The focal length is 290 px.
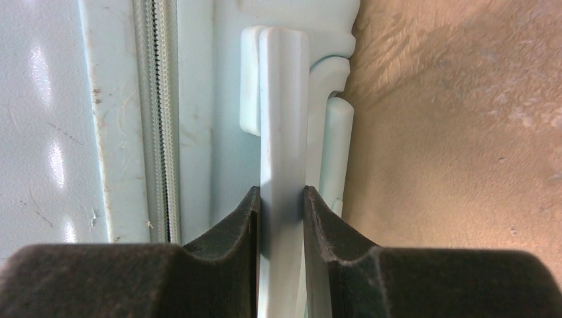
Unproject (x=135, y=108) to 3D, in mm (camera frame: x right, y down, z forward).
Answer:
(-62, -23, 118)

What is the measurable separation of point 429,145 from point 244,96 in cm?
10.1

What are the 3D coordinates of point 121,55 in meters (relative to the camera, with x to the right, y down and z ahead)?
(-0.064, -0.042, 0.111)

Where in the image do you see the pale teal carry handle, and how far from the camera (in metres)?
(283,112), 0.129 metres

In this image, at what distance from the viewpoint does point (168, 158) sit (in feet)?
0.424

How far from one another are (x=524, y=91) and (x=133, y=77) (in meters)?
0.160

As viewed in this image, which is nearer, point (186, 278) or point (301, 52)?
point (186, 278)

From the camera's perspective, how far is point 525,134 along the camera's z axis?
119 millimetres

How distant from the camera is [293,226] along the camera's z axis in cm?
13.7

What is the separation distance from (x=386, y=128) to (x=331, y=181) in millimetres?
47

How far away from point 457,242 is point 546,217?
4.1 cm

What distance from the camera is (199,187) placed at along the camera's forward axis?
140 millimetres

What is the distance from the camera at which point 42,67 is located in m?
0.112

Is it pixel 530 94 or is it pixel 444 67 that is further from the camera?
pixel 444 67

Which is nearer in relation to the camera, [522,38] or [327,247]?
[327,247]

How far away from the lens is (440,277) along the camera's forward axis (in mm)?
32

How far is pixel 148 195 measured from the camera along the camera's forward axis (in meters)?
0.129

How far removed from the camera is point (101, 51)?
10.8 cm
